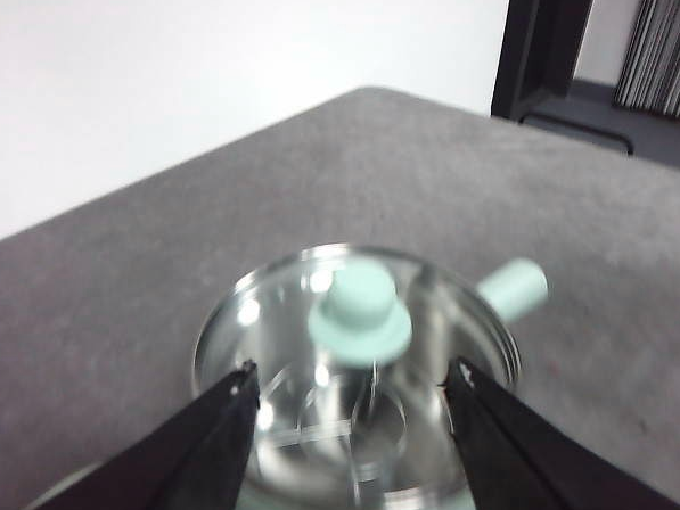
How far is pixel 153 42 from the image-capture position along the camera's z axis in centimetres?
62.5

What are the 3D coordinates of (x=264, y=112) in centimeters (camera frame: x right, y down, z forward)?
(-11.8, -22.6, 82.0)

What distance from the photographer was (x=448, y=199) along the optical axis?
0.660 m

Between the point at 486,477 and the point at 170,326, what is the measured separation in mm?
418

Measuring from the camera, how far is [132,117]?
644 millimetres

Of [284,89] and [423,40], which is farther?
[423,40]

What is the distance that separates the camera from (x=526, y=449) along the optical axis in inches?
3.16

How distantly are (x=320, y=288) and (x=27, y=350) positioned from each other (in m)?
0.291

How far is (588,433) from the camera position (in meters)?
0.389

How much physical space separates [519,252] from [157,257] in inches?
15.47

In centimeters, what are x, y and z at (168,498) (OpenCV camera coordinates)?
(-2.5, 3.6, 7.7)

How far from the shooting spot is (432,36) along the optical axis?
1.138m

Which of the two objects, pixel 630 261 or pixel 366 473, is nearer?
pixel 366 473

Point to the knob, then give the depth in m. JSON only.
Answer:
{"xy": [360, 311], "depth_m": 0.236}

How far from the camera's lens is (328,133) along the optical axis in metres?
0.814

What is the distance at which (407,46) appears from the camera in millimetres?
1069

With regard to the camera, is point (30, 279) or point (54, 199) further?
point (54, 199)

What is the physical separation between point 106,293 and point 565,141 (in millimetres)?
687
